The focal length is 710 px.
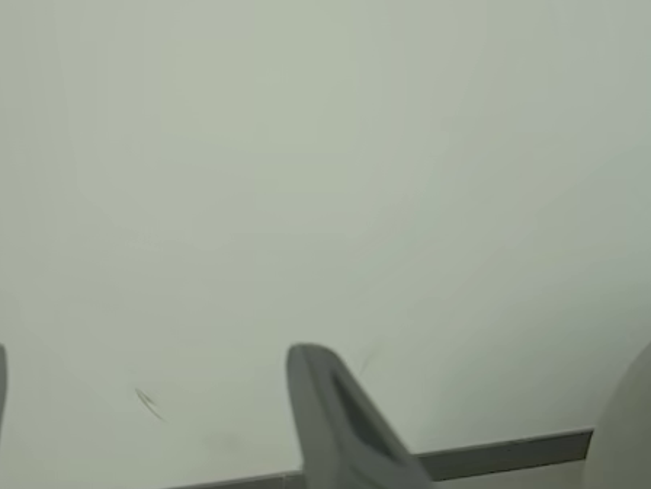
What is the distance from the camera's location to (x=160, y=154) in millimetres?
709

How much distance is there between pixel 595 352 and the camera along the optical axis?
961 mm

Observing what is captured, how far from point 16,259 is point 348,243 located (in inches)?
14.20

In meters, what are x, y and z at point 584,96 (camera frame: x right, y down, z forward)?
(0.263, -0.151, 0.826)

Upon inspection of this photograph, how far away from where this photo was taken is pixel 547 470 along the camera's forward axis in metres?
1.00

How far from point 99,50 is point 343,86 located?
24.4cm

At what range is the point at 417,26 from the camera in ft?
2.44

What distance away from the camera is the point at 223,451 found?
84.8 centimetres

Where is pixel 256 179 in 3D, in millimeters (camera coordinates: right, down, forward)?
(-73, -67, 748)

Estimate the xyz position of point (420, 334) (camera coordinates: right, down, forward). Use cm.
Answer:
(10.9, 10.7, 87.5)

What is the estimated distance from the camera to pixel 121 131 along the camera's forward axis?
0.69 meters

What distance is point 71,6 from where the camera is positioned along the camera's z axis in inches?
25.14

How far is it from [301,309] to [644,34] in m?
0.45

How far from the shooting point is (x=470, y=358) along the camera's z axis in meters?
0.91

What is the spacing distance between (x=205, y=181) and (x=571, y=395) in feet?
1.85

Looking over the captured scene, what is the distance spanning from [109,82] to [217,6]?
0.12m

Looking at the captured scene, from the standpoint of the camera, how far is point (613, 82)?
82.8cm

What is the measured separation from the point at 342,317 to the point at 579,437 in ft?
1.30
